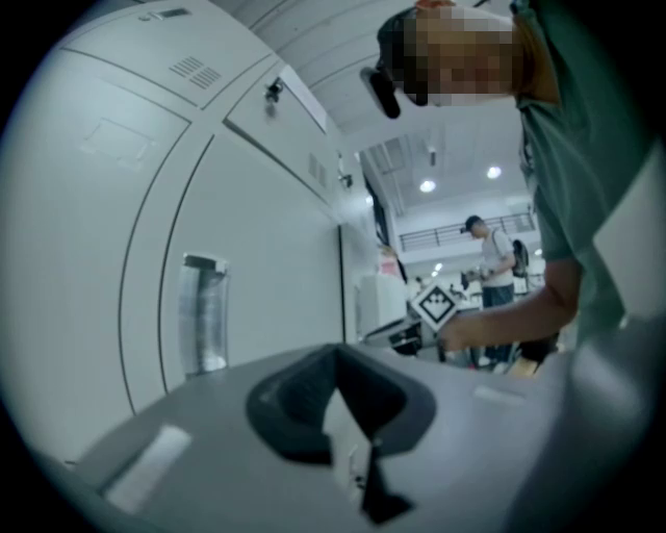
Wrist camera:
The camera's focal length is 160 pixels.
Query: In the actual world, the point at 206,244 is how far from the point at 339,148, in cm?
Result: About 55.1 centimeters, straight-line.
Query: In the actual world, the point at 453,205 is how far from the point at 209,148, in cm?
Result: About 721.6 centimeters, straight-line.
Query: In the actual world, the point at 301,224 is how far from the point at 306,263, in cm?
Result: About 6.5 centimeters, straight-line.
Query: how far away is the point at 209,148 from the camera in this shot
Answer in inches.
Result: 4.7 inches from the camera.
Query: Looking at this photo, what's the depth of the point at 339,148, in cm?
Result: It's 47.6 centimeters away.
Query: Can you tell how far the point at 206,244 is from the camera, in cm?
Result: Around 11.9 centimeters.
